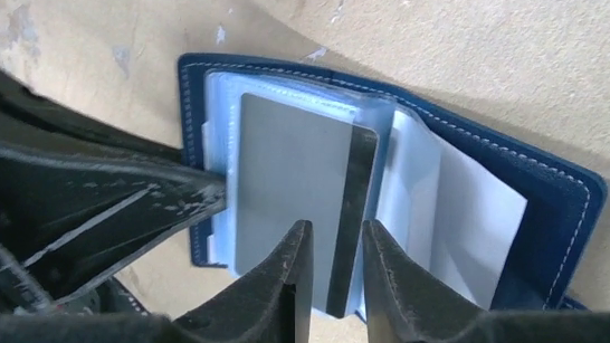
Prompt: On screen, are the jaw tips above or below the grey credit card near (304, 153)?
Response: below

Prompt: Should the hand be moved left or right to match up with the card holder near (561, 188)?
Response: right

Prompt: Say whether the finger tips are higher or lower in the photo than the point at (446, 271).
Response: higher

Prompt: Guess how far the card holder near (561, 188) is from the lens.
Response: 0.142 m

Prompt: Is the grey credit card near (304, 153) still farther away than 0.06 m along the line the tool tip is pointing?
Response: no

